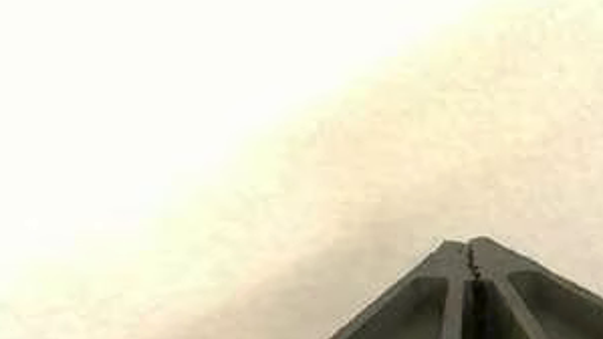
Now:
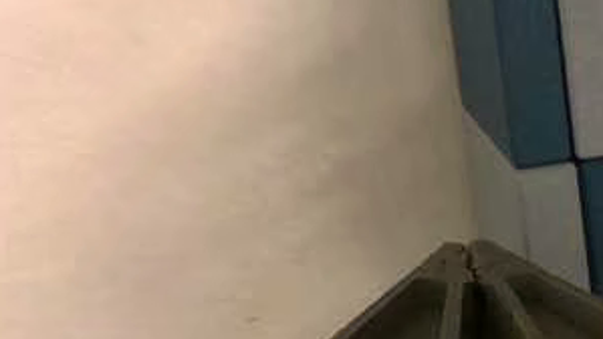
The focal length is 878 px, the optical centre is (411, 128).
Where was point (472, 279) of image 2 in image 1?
on the gripper
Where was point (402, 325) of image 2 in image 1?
on the gripper
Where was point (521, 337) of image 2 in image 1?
on the gripper
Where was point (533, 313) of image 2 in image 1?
on the gripper
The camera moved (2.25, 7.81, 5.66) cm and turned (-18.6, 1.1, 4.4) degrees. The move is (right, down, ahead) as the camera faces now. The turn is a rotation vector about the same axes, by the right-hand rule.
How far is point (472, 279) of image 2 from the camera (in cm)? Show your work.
Match in image 1: it moves with the camera, so can't triangulate
Estimated depth ≈ 12.3 cm
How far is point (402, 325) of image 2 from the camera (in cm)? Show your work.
Match in image 1: it moves with the camera, so can't triangulate
Estimated depth ≈ 10.5 cm
